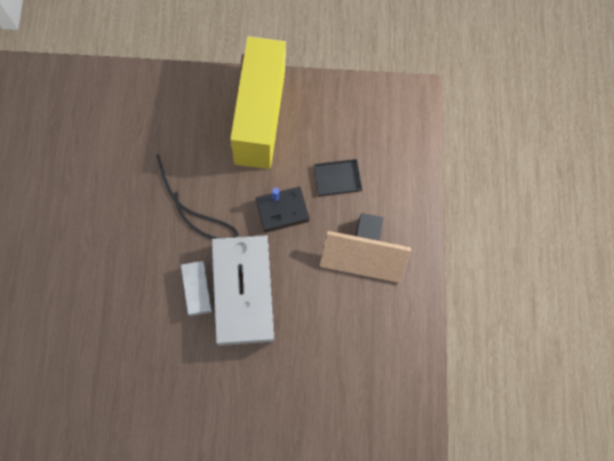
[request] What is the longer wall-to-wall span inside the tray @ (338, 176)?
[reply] 0.083 meters.
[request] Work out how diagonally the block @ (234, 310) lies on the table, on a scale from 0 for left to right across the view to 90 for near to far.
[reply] 86 degrees.
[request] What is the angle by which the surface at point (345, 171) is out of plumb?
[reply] 90 degrees.
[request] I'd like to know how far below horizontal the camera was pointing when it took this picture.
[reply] 73 degrees.
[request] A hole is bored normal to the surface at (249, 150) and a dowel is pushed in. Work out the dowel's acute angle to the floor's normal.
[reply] 90 degrees.
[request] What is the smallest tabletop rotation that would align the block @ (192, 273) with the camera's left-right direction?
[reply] 79 degrees.
